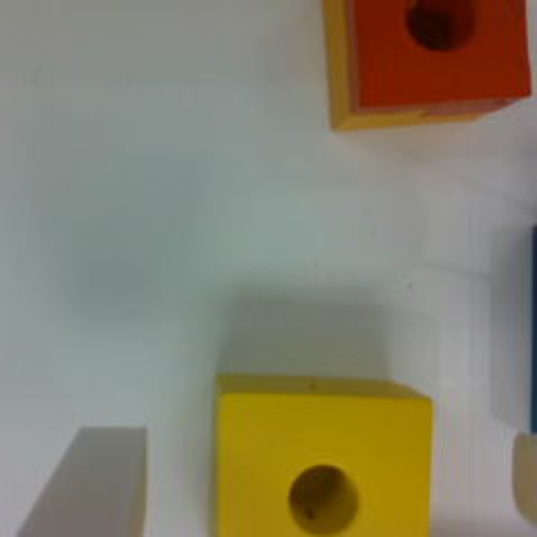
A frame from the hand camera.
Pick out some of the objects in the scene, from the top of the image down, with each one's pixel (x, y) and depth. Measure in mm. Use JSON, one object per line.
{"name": "yellow block with hole", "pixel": [336, 34], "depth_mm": 177}
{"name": "red block with hole", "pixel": [437, 59], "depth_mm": 160}
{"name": "yellow block with hole", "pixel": [294, 457], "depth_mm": 162}

